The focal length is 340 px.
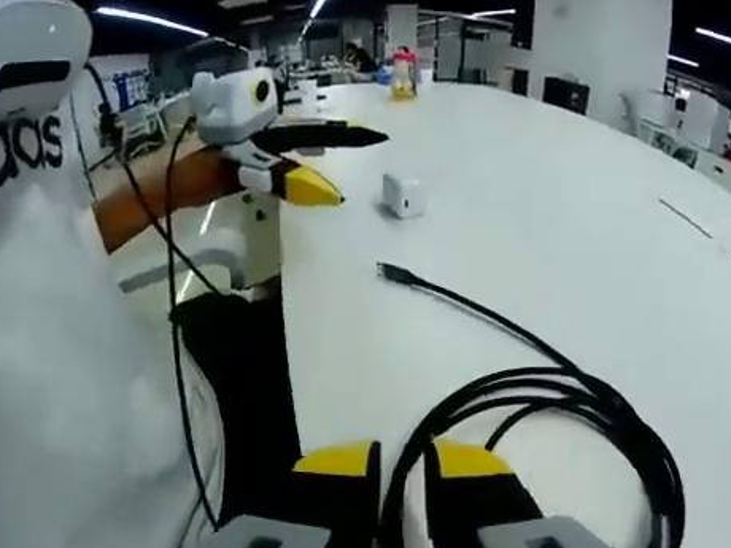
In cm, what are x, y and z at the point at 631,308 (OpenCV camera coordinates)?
(21.2, 2.5, 20.5)

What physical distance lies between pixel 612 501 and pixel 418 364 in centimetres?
13.6

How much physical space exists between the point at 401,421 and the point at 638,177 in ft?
2.21

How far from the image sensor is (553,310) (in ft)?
0.70

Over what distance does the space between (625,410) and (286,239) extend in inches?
11.79

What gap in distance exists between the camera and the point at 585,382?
0.513 ft

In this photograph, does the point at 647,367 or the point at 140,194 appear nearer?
the point at 647,367

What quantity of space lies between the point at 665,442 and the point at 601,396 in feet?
0.18

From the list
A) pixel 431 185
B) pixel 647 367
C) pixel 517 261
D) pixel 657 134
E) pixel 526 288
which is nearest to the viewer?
pixel 647 367

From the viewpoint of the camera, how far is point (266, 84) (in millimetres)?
289

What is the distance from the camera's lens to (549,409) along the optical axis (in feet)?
0.50

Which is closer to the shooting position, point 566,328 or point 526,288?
point 566,328

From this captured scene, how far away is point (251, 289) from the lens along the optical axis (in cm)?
45.2

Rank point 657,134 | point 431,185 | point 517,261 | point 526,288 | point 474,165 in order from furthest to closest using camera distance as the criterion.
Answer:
point 657,134, point 474,165, point 431,185, point 517,261, point 526,288

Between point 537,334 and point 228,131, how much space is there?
316 millimetres

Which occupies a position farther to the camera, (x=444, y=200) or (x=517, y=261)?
(x=444, y=200)

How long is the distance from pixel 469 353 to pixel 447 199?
0.22 metres

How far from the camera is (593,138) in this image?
719 millimetres

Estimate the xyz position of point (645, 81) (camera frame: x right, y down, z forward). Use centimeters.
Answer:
(266.6, -201.4, 200.6)

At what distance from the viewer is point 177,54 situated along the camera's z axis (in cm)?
446.5

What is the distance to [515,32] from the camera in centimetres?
291.3

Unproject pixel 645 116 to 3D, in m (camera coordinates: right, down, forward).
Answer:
(2.176, -1.340, 1.748)

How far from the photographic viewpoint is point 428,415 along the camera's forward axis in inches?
6.01
